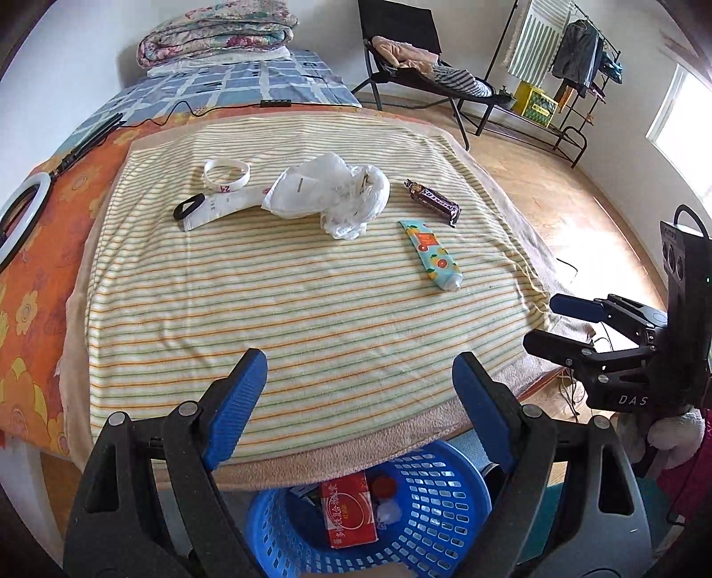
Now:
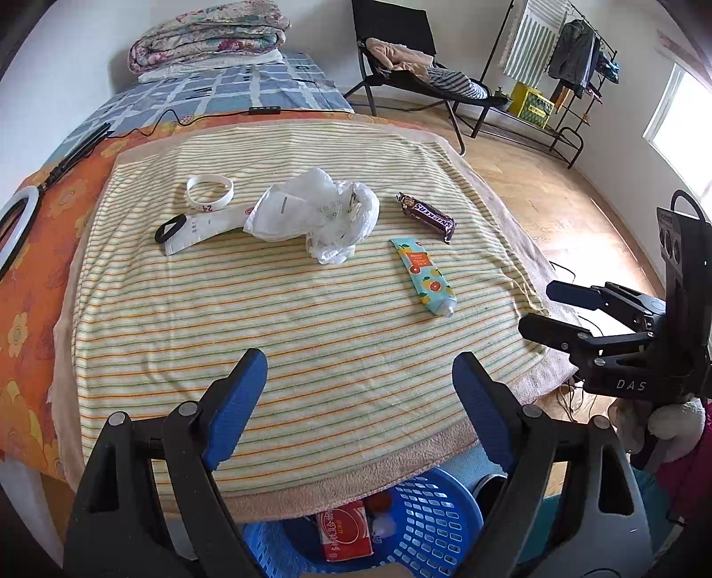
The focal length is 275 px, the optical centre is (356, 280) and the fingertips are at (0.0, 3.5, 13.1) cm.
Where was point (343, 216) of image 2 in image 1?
[356, 196]
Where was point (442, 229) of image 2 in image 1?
[447, 213]
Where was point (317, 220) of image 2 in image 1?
[332, 199]
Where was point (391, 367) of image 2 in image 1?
[401, 335]
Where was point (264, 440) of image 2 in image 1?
[278, 404]
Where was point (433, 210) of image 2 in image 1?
[439, 196]
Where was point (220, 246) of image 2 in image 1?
[238, 223]
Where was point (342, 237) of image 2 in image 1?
[356, 214]
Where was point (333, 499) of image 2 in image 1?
[345, 466]
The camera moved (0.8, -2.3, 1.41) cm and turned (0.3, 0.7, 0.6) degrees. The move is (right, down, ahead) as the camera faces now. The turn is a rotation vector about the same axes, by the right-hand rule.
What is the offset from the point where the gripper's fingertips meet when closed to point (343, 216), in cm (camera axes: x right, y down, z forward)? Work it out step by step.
In image 1: (356, 196)
Lens distortion: too large to triangulate
Estimated depth ≈ 24.1 cm
Right of the camera = (x − centre x) × depth / focal length = (343 − 356) × 24.1 / 275 = -1.1 cm
Down from the camera = (y − centre y) × depth / focal length = (216 − 280) × 24.1 / 275 = -5.6 cm
Offset = (right, down, depth) − fingertips = (-1.1, -5.6, 24.1) − (0.0, 3.5, 13.1) = (-1.1, -9.1, 11.0) cm
If I closed now, would that point be between the fingertips? no
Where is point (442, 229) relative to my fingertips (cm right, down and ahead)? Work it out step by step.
In image 1: (447, 213)
Lens distortion: too large to triangulate
Estimated depth ≈ 31.7 cm
Right of the camera ≈ 10.3 cm
Down from the camera ≈ -6.2 cm
Offset = (right, down, depth) − fingertips = (10.3, -6.2, 31.7) − (0.0, 3.5, 13.1) = (10.3, -9.7, 18.6) cm
If I closed now, would that point be between the fingertips? no
